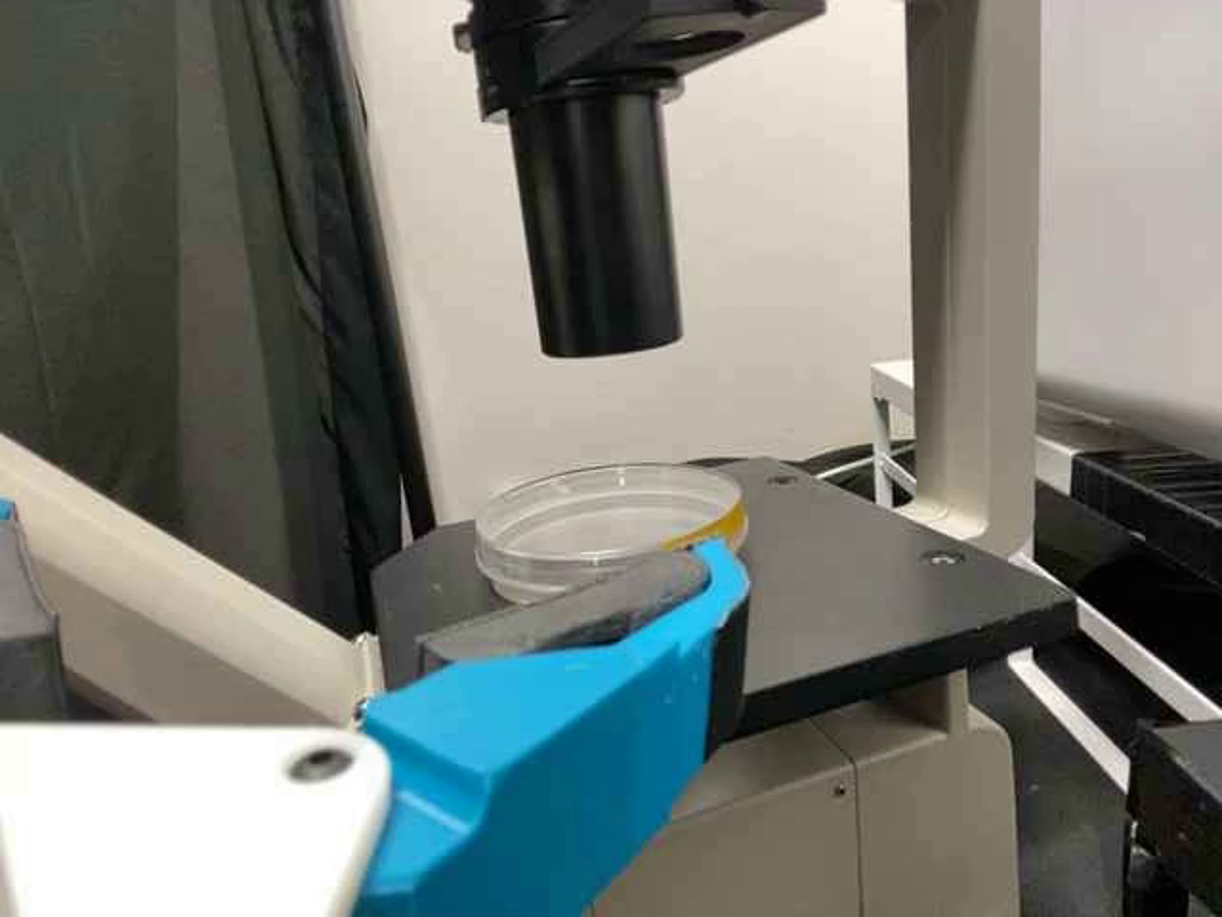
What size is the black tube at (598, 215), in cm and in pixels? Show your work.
True span: about 6.5 cm
Opposite edges: (582, 93), (616, 353)
Span in pixels = sqrt((616 - 582)^2 + (353 - 93)^2) = 262 px
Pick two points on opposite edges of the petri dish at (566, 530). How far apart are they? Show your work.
True span: about 8.3 cm
Opposite edges: (475, 555), (740, 489)
Span in pixels = sqrt((740 - 475)^2 + (555 - 489)^2) = 273 px
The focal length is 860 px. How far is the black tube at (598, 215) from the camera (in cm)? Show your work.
Depth = focal length * true span / span in pixels = 860 * 6.5 / 262 = 21.3 cm
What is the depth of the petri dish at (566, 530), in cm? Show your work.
Depth = focal length * true span / span in pixels = 860 * 8.3 / 273 = 26.1 cm
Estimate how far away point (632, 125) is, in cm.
21.9
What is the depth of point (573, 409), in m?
0.836
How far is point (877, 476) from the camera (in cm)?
54.5
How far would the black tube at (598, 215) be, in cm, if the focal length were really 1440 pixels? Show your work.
Depth = focal length * true span / span in pixels = 1440 * 6.5 / 262 = 35.7 cm
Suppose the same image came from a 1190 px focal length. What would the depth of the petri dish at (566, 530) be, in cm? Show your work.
Depth = focal length * true span / span in pixels = 1190 * 8.3 / 273 = 36.2 cm
